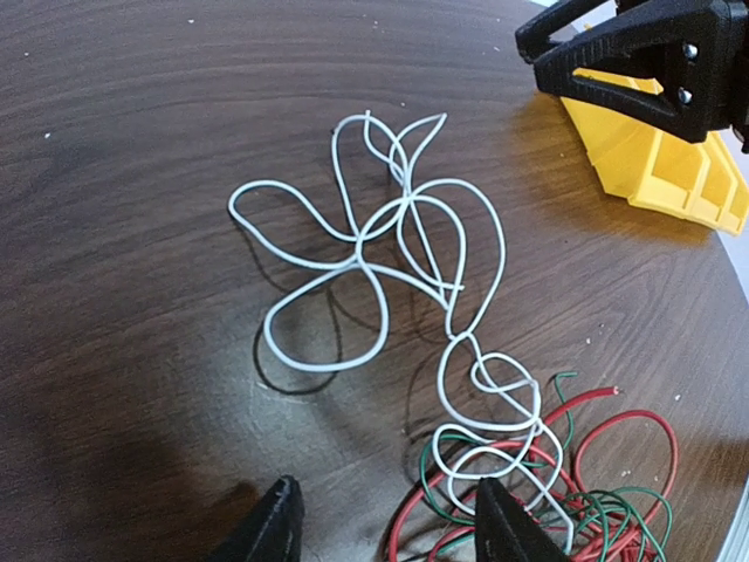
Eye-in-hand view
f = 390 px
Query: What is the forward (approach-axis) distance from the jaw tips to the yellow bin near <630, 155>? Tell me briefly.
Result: The gripper's remaining advance to be level with the yellow bin near <630, 155> is 0.229 m.
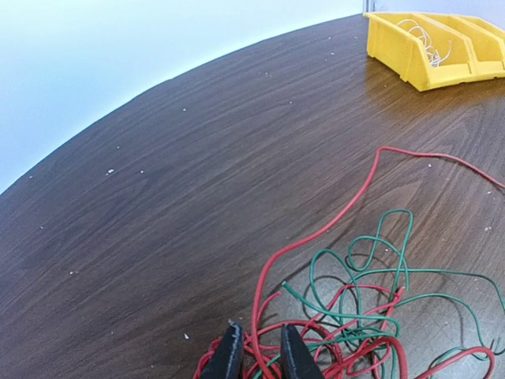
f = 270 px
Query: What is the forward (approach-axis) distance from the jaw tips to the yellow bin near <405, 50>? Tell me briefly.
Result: The gripper's remaining advance to be level with the yellow bin near <405, 50> is 0.298 m.
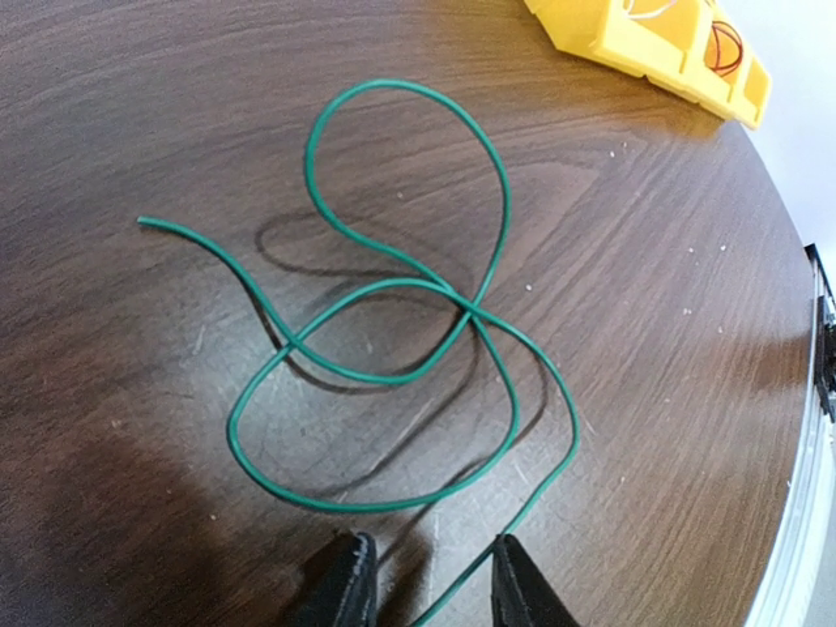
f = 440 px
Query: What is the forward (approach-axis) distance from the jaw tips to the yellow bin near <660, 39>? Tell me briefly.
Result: The gripper's remaining advance to be level with the yellow bin near <660, 39> is 0.201 m.
